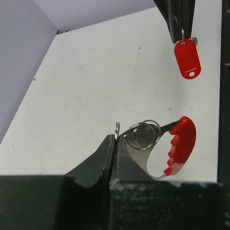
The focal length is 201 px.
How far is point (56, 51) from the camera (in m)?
0.86
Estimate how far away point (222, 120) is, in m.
0.41
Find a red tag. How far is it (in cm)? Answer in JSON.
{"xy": [187, 59], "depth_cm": 21.3}
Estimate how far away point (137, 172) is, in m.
0.08
